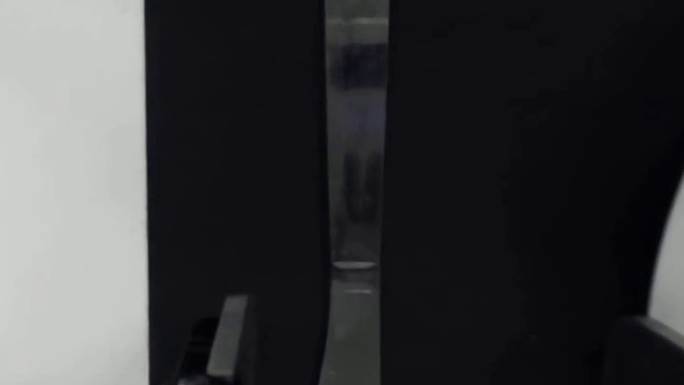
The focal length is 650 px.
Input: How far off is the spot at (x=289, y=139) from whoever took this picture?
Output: 16.6 cm.
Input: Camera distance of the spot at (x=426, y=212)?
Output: 17.0 cm.
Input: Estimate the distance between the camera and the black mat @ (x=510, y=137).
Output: 16.6 cm.
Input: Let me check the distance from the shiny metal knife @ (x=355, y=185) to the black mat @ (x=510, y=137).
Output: 4.0 cm.
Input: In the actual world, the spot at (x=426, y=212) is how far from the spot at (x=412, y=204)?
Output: 0.4 cm.
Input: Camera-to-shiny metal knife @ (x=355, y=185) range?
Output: 16.7 cm.
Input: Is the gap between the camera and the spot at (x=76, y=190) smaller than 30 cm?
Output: Yes.
